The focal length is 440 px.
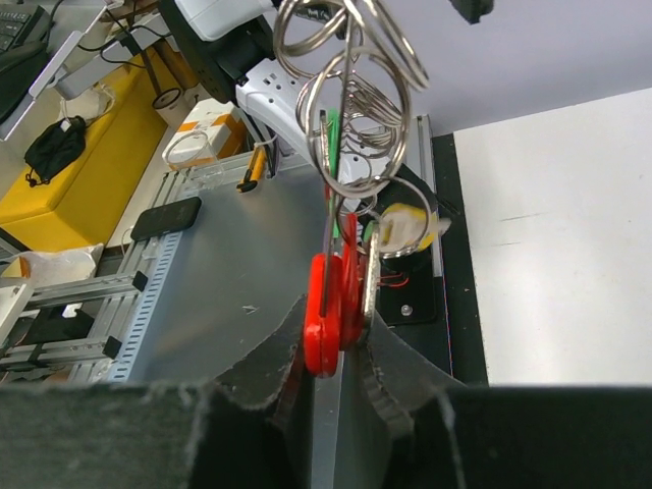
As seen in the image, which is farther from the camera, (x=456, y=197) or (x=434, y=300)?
(x=456, y=197)

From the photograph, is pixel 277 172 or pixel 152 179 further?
pixel 152 179

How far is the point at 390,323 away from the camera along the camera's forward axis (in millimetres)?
534

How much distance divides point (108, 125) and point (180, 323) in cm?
208.1

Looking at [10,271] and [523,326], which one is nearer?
[523,326]

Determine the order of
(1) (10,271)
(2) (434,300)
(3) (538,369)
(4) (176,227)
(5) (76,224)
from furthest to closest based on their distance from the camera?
(1) (10,271) → (5) (76,224) → (4) (176,227) → (2) (434,300) → (3) (538,369)

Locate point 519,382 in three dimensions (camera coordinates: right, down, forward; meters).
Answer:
(0.199, 0.142, 0.445)

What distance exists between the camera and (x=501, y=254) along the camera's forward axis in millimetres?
544

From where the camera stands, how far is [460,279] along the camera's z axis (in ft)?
1.79

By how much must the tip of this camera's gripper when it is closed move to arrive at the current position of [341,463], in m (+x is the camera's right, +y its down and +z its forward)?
(0.014, 0.211, 0.310)

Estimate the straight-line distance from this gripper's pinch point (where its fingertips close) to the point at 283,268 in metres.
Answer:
0.52

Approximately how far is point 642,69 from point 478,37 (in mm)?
259

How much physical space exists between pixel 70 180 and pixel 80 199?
96 millimetres

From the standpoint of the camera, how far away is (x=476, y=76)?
0.70 m

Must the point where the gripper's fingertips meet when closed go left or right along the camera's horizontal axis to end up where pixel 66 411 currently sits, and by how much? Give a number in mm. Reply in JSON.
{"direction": "left", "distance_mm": 22}

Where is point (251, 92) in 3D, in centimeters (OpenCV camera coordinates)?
(-8.2, -16.7, 48.5)

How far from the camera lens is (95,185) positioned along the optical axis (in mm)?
2250

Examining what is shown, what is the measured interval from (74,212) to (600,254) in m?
2.25

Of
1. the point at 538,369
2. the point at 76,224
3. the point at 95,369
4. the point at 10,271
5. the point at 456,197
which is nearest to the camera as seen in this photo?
the point at 538,369

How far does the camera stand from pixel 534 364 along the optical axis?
1.476 feet

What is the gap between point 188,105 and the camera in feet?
8.56

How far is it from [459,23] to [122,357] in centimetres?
71.4

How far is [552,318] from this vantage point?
0.47 m

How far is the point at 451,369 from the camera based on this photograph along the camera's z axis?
18.75 inches

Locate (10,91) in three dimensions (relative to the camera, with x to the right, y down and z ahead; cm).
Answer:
(-31.4, -15.3, 44.4)

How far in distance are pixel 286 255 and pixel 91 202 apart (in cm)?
190.8

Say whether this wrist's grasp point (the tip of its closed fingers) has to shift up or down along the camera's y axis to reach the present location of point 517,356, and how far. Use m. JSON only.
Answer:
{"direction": "down", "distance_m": 0.100}
